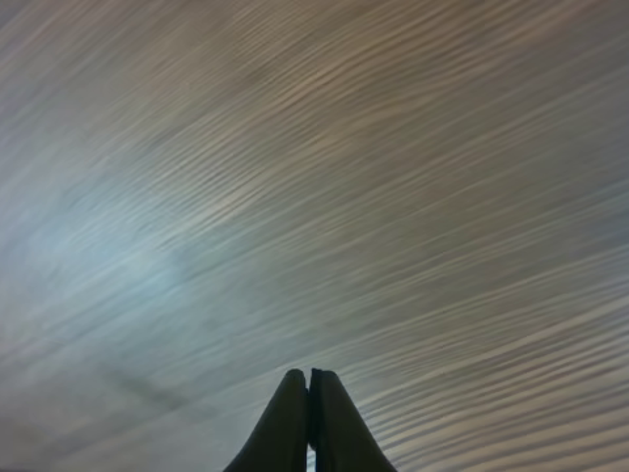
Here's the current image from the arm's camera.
In camera coordinates, the spot at (404, 350) has a depth of 21 centimetres.
The z-distance from the camera to the spot at (378, 63) is 19 centimetres.
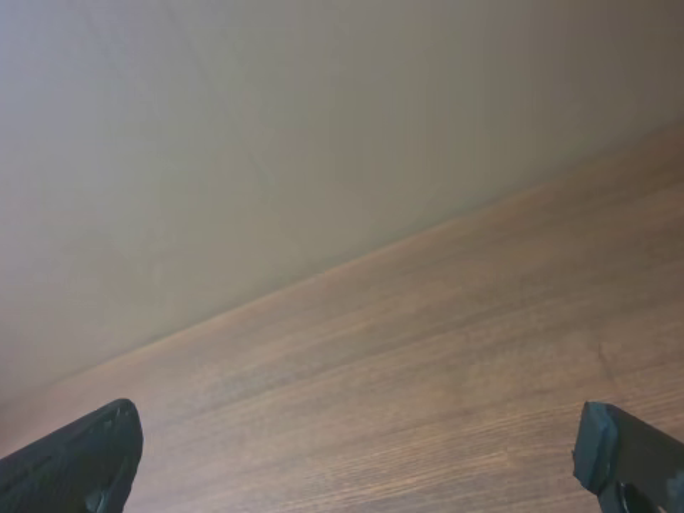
In camera coordinates, the spot at (215, 455) has a depth of 43 centimetres.
The z-distance from the camera to the spot at (321, 322) is 55 centimetres.
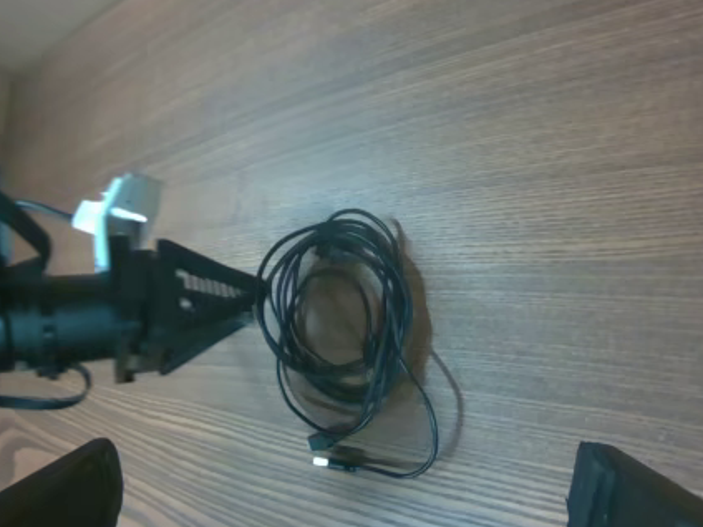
In camera coordinates, the spot at (213, 279) has a depth of 35 centimetres.
The z-distance from the camera to the spot at (284, 115) is 49 centimetres.
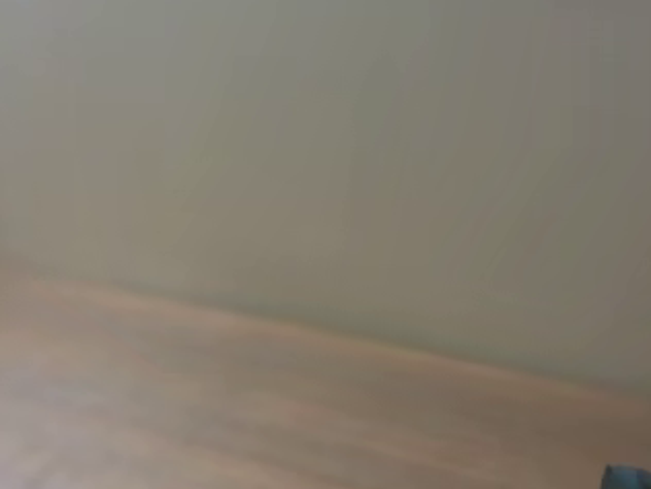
In camera coordinates, the spot at (439, 413) has a depth of 58 centimetres.
The z-distance from the camera to the spot at (343, 386) is 62 centimetres.
